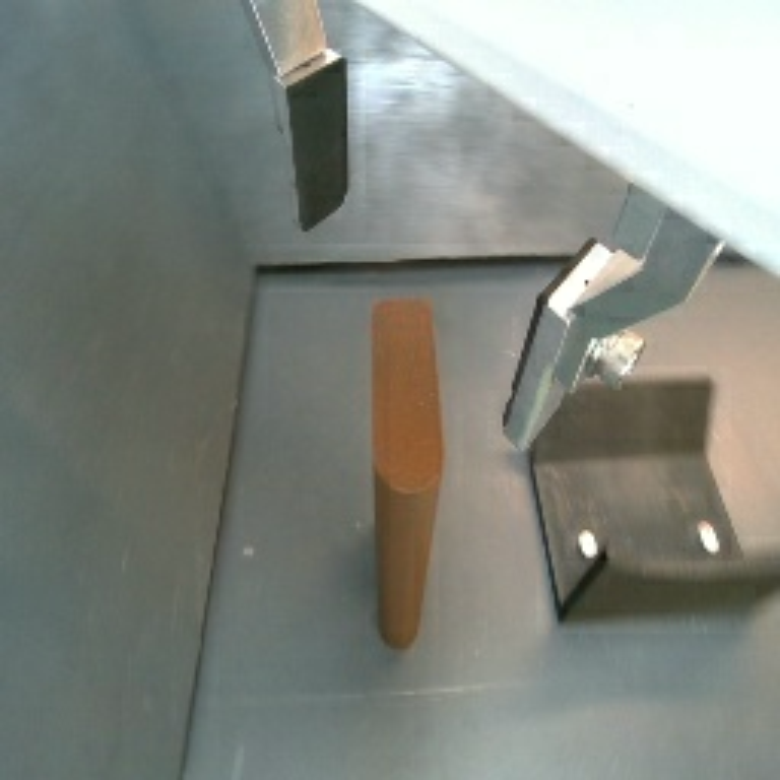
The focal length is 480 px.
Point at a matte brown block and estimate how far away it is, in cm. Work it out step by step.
Position in the image: (406, 415)
Opposite edges: (376, 473), (440, 473)
Size in pixels = 440 - 376 = 64 px
Real size ≈ 2.1 cm
Depth = focal length · real size / size in pixels = 480 · 2.1 / 64 = 15.8 cm
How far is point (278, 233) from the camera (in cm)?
39.7
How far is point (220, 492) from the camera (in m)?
0.309
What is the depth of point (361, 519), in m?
0.310
